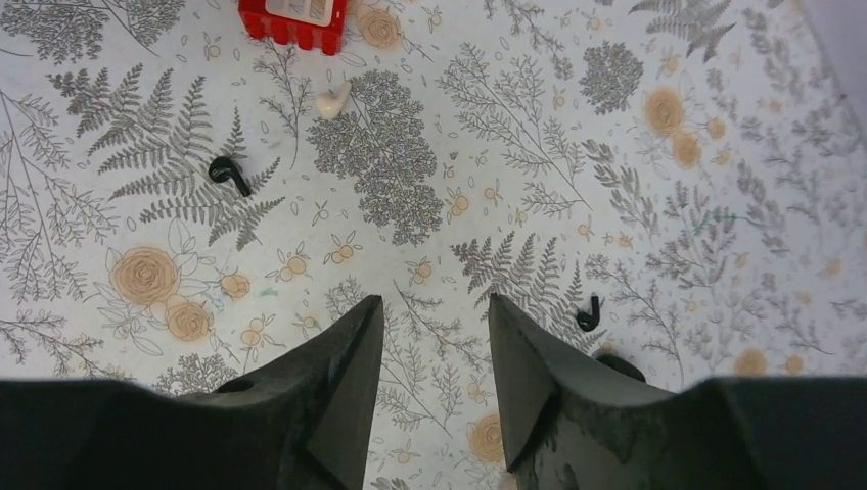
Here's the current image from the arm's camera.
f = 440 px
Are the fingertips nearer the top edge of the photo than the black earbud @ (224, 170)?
No

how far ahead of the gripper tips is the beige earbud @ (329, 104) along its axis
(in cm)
20 centimeters

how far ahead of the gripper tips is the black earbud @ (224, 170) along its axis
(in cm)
15 centimeters

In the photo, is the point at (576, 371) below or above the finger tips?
Below

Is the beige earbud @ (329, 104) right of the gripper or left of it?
Left

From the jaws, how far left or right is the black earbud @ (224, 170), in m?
Left: 0.14 meters

